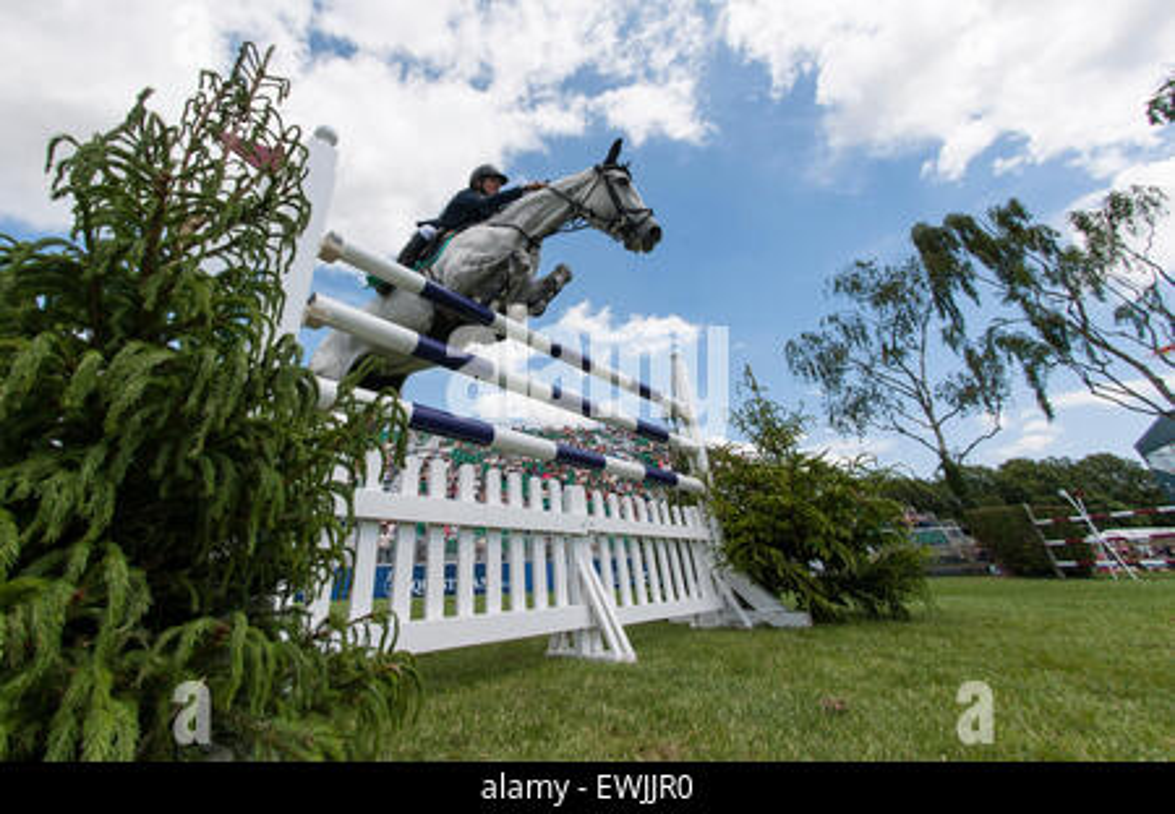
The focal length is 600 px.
<question>Let me know the depth of the white picket panel.
[a] 1354 cm
[b] 674 cm
[c] 335 cm
[d] 167 cm</question>
<answer>[c]</answer>
<question>Estimate the distance from the camera to the spot at <599, 199>.
[a] 480 cm
[b] 771 cm
[c] 299 cm</question>
<answer>[a]</answer>
<question>Tell me the distance from the viewpoint to the evergreen tree at <810, 520>.
[a] 445 cm
[b] 819 cm</question>
<answer>[a]</answer>
<question>What's the depth of the spot at <43, 421> in this frame?
[a] 71 cm
[b] 262 cm
[c] 137 cm</question>
<answer>[c]</answer>
